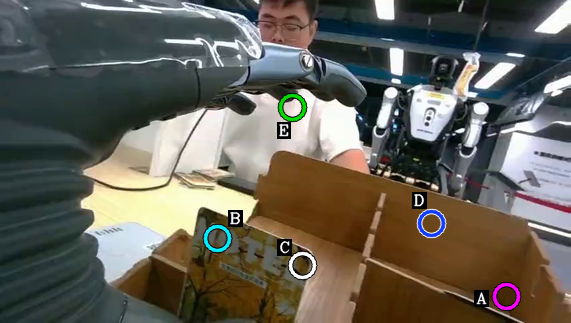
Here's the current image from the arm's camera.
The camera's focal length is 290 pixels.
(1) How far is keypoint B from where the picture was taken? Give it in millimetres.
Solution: 128 mm
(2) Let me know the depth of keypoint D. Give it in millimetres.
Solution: 218 mm
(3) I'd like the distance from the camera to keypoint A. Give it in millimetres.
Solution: 206 mm
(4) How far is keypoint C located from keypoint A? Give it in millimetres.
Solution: 184 mm
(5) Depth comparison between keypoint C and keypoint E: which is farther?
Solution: keypoint E
